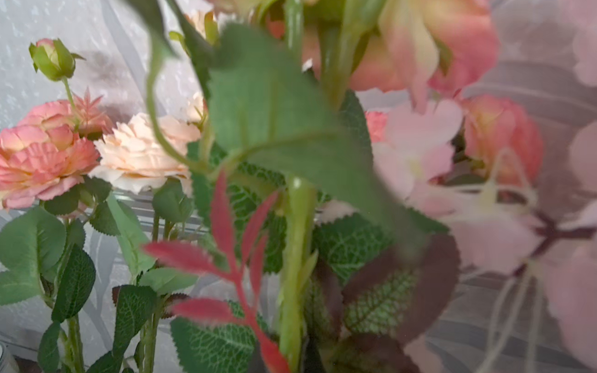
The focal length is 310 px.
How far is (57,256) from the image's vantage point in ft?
0.68

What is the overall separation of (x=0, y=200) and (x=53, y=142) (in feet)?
0.15

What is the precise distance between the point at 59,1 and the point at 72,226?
0.678 ft

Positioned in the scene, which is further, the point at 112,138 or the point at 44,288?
the point at 44,288

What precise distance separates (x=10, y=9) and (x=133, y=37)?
0.444 ft

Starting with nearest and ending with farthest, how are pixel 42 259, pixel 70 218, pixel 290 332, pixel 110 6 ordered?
pixel 290 332, pixel 42 259, pixel 70 218, pixel 110 6

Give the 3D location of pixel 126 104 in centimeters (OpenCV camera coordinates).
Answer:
(-18.0, -8.1, 31.1)

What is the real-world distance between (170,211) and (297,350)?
0.507ft

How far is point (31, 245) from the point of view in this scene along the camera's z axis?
7.59 inches

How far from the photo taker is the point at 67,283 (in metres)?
0.21

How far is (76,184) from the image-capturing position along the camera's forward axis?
22.3 centimetres

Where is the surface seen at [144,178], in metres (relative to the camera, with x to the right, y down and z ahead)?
(-0.088, -0.004, 0.171)

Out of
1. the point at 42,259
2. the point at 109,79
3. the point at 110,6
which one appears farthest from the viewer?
the point at 109,79

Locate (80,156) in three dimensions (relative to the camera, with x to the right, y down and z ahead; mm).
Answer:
(-154, -20, 210)

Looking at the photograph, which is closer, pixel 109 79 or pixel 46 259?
pixel 46 259

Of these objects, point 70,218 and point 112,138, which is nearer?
point 112,138

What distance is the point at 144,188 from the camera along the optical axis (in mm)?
174

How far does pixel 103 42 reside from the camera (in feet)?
0.93

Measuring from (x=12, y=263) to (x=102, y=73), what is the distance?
0.19 metres

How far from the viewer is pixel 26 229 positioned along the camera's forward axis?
186 mm

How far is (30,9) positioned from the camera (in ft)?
0.91

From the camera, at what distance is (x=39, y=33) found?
29.0cm
